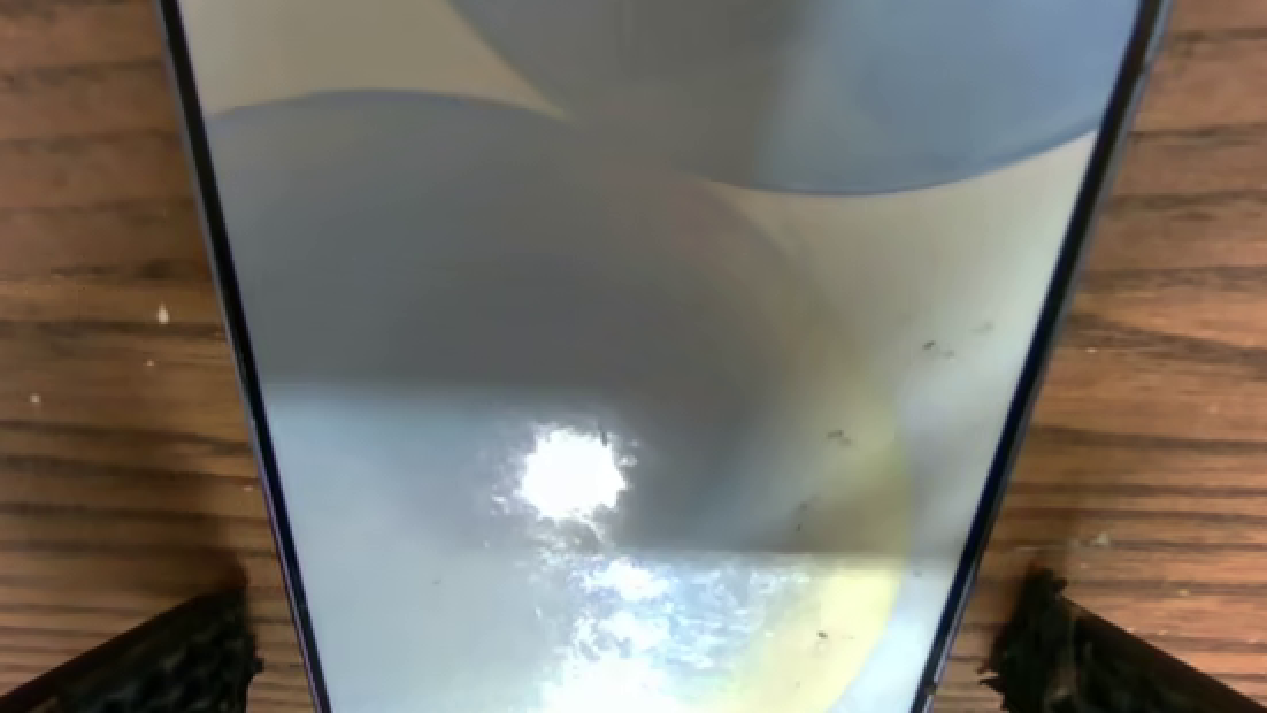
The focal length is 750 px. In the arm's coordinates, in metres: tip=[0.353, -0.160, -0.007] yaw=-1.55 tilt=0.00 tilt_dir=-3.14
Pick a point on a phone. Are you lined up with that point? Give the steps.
Phone: pixel (651, 208)
Where the gripper would land: (597, 639)
Error right in the picture: about 0.004 m
Error up in the picture: about 0.056 m
Picture right, in the arm's axes = (cos(yaw), sin(yaw)) = (cos(-1.55), sin(-1.55)) = (0.021, -1.000)
Picture up, in the arm's axes = (-sin(yaw), cos(yaw)) = (1.000, 0.021)
Move = error right * picture right + error up * picture up = 0.004 * (0.021, -1.000) + 0.056 * (1.000, 0.021) = (0.056, -0.003) m
New position = tip + move = (0.353, -0.160) + (0.056, -0.003) = (0.409, -0.163) m
Distance to move = sqrt(0.056^2 + (-0.003)^2) = 0.056 m
Lined up (within 0.02 m)? 0.056 >= 0.02, so no
